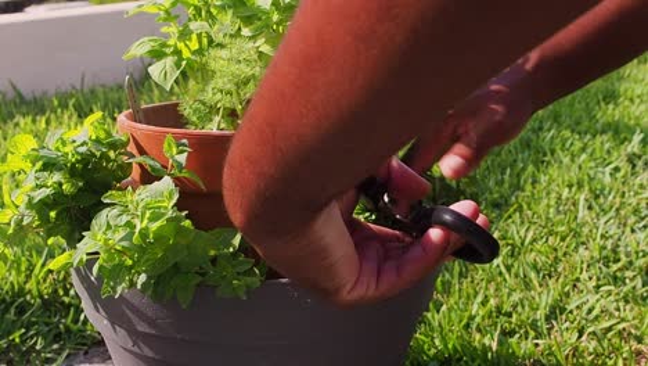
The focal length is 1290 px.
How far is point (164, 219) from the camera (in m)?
1.054
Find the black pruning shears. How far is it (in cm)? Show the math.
Location: (431, 218)
Edges: (357, 189), (499, 253)
Span in pixels = √((499 - 357)² + (253 - 189)²) = 156 px
Physical span ≈ 12.9 cm
Depth = focal length × physical span / span in pixels = 1290 × 12.9 / 156 = 106.7 cm
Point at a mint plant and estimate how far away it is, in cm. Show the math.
Location: (161, 241)
Edges: (92, 222), (263, 272)
Span in pixels = √((263 - 92)² + (272 - 222)²) = 178 px
Physical span ≈ 14.9 cm
Depth = focal length × physical span / span in pixels = 1290 × 14.9 / 178 = 108.0 cm
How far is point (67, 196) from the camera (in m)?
1.135
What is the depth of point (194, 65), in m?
1.225
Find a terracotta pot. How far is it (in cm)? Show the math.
Location: (195, 161)
Edges: (143, 107), (230, 225)
Span in pixels = √((230 - 143)² + (225 - 107)²) = 147 px
Physical span ≈ 13.1 cm
Depth = focal length × physical span / span in pixels = 1290 × 13.1 / 147 = 115.0 cm
